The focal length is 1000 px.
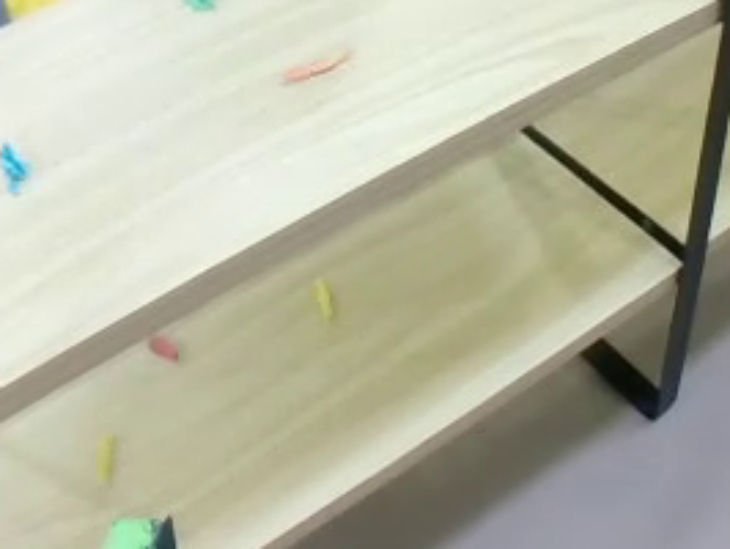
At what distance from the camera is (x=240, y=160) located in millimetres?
360

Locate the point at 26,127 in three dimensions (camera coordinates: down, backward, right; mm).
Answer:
(-59, -387, -138)

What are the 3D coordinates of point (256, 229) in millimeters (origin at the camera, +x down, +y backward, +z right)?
(-15, -336, -37)

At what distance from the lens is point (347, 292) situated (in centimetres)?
54.9

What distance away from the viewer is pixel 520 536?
24.01 inches

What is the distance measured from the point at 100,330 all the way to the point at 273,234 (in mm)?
66

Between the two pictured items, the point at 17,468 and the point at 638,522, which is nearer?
the point at 17,468

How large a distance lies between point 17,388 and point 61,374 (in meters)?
0.015

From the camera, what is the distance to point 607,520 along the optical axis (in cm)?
60.7

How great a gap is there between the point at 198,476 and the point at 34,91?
203mm

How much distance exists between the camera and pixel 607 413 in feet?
2.162

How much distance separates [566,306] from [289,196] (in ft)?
0.751

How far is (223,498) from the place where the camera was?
0.476m

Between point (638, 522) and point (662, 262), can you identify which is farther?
point (638, 522)

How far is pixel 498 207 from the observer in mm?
576

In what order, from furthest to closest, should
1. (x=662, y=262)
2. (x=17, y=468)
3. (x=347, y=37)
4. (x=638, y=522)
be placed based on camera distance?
(x=638, y=522) → (x=662, y=262) → (x=17, y=468) → (x=347, y=37)

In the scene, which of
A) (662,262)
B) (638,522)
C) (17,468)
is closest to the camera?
(17,468)

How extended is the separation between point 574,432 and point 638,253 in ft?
0.532

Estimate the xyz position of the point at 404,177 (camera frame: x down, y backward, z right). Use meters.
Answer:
(-0.035, -0.355, 0.014)

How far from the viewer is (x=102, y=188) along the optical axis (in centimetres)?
35.8

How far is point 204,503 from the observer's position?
474mm

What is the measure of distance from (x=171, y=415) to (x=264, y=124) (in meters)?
0.201

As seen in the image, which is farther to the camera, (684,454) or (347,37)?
(684,454)
